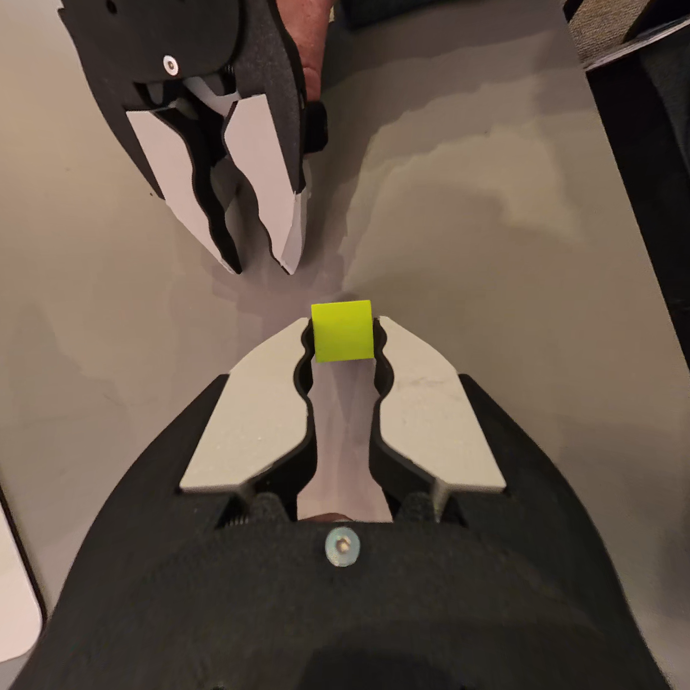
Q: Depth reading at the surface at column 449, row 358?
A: Roughly 20.4 centimetres
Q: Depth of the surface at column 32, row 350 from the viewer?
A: Roughly 21.8 centimetres
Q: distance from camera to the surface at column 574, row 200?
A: Roughly 19.7 centimetres
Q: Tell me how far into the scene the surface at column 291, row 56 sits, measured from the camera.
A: Roughly 11.4 centimetres
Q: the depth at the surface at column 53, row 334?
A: Roughly 21.7 centimetres
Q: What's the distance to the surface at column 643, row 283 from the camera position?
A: Roughly 19.6 centimetres
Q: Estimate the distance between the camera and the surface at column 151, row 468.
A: Roughly 6.5 centimetres
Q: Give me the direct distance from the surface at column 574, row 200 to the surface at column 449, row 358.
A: Roughly 13.6 centimetres
